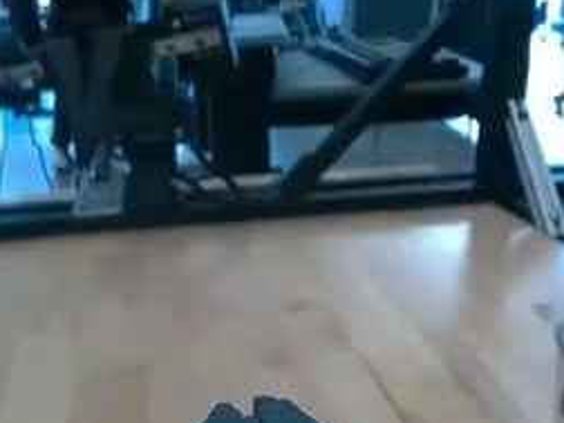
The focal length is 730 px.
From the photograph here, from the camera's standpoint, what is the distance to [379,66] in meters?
1.221

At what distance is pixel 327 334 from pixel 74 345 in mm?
179

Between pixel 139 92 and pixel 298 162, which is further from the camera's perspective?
pixel 298 162

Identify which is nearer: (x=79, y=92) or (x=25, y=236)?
(x=79, y=92)

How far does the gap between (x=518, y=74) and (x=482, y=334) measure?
35.8 cm

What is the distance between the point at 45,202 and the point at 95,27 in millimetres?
338

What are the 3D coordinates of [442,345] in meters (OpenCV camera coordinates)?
(0.105, 0.091, 0.499)

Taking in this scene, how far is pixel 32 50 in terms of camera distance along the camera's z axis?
0.502m

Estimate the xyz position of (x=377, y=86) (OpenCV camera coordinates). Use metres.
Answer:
(0.091, -0.123, 0.766)

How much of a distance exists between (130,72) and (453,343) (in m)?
0.285

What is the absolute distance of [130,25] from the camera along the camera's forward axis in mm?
493

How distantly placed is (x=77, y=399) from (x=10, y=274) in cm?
24.0

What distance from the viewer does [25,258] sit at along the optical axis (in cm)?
66.4

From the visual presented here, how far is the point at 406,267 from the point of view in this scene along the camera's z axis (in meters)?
0.636

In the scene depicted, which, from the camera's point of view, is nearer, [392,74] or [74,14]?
[74,14]

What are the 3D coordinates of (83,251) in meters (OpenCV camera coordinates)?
(-0.192, 0.038, 0.681)

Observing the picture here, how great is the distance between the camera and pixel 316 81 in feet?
4.184

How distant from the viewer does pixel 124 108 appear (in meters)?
0.494

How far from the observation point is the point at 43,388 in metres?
0.440

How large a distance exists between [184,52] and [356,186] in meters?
0.351

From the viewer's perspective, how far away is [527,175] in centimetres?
75.9
